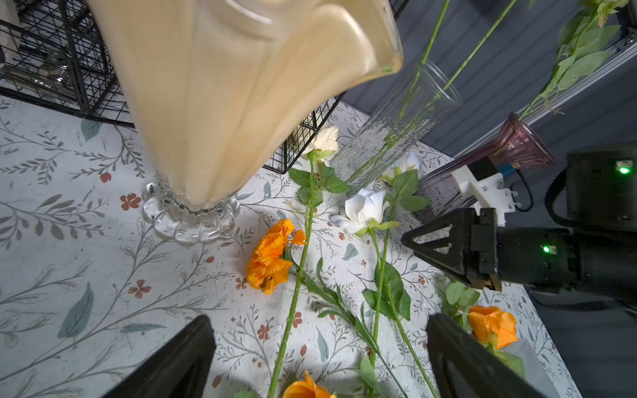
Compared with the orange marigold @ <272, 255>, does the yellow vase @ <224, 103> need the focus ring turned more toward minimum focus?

Yes.

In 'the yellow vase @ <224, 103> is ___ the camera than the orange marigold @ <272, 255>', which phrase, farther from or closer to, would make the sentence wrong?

Farther from.

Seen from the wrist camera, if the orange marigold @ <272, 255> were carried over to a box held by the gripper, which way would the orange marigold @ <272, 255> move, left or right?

Right.

